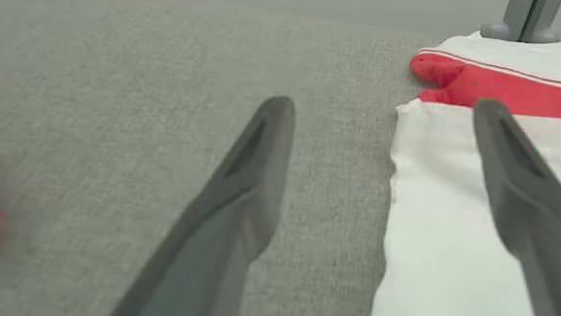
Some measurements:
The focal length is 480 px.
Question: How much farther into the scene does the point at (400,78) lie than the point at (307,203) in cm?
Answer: 7.1 centimeters.

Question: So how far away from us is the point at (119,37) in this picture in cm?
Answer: 30.1 centimeters.

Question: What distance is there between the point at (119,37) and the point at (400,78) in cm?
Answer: 16.6 centimeters.

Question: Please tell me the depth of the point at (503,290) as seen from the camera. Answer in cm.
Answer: 15.9 centimeters.

